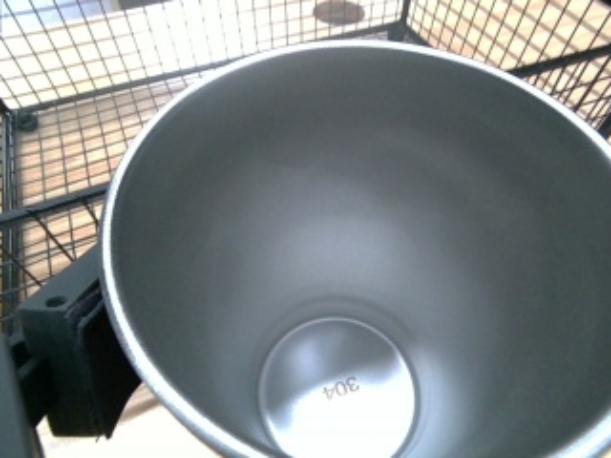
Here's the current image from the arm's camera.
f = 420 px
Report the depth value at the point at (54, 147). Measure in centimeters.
27.5 centimeters.
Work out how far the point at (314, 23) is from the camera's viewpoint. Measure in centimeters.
37.7 centimeters.
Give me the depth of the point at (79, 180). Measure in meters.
0.258 meters.
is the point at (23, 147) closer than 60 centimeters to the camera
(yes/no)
Yes.
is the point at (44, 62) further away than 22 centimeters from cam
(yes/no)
Yes.
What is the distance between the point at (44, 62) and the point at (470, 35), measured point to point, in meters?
0.368 meters.
